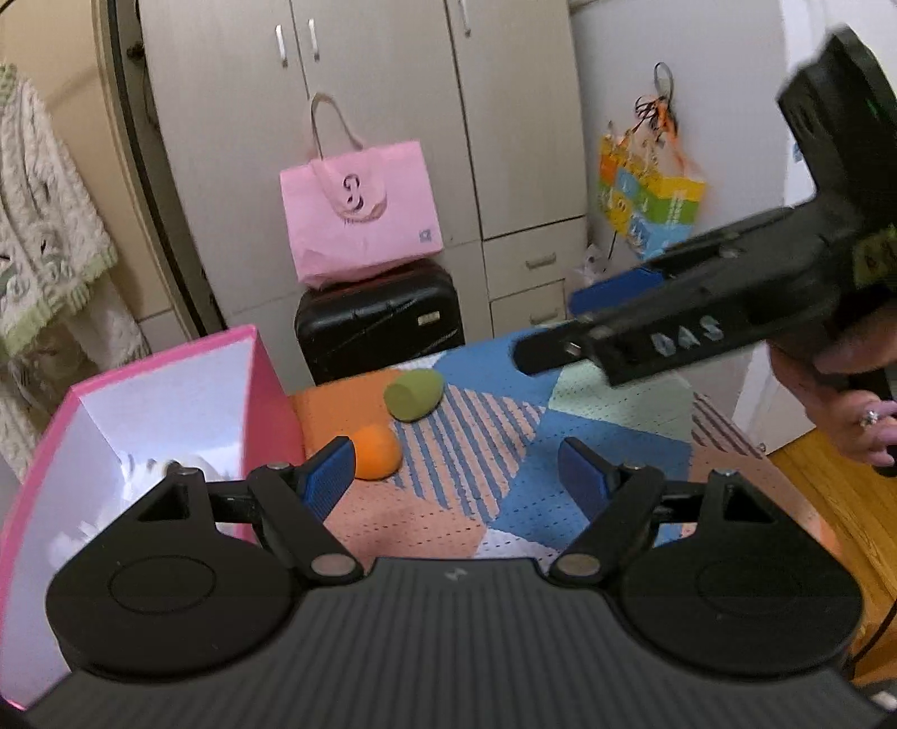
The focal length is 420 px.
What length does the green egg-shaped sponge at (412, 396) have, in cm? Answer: 5.4
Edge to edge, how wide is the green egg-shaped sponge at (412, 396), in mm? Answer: 38
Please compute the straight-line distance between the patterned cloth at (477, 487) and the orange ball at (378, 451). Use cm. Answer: 7.4
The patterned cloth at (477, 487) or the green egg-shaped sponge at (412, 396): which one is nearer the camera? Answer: patterned cloth
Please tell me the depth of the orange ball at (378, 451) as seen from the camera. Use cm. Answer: 28.5
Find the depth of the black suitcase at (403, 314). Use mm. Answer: 841
